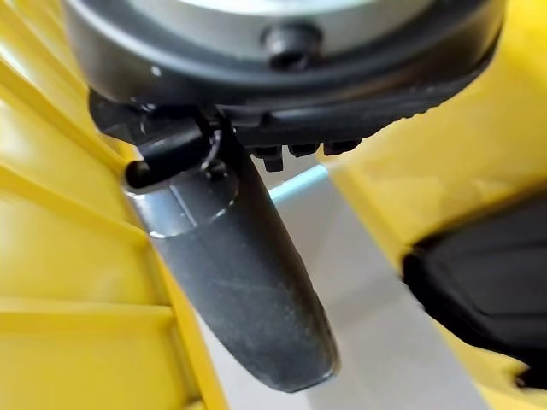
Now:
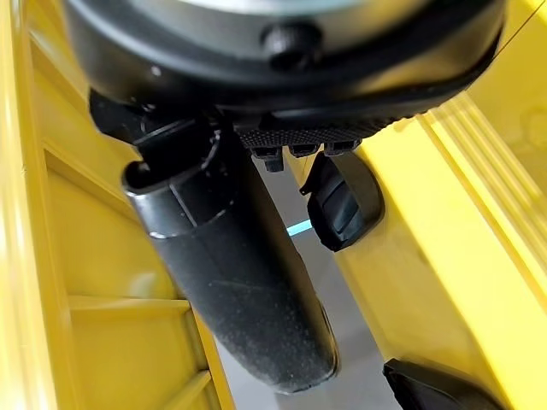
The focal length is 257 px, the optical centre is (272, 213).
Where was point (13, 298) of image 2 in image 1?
out of view
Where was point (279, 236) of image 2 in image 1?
on the gripper
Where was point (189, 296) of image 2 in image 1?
on the gripper
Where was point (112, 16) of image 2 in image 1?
on the gripper
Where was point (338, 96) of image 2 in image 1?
on the gripper
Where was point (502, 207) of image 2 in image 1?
out of view
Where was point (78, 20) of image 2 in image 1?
on the gripper
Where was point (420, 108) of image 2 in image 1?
on the gripper
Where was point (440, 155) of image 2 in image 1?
out of view
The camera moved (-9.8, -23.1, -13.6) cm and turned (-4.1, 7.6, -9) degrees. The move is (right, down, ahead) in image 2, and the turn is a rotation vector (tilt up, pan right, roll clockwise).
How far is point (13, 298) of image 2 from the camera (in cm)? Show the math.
Match in image 1: out of view, so can't triangulate
Depth: about 20.2 cm
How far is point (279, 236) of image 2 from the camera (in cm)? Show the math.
Match in image 1: it moves with the camera, so can't triangulate
Depth: about 7.8 cm
